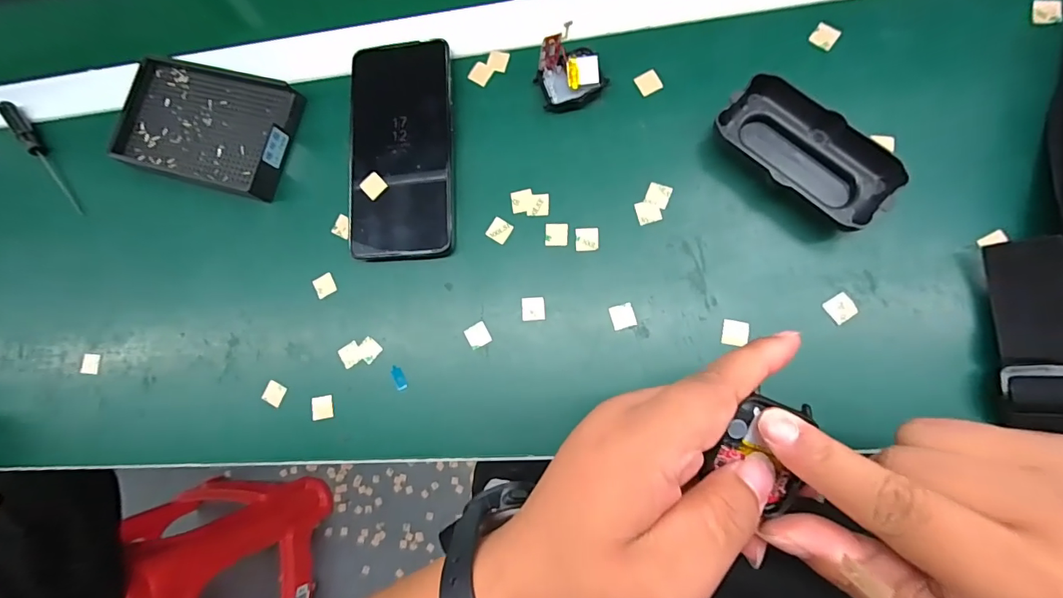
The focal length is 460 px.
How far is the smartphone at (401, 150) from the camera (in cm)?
34.0
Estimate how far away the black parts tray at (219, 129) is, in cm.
36.6
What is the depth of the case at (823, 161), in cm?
29.3
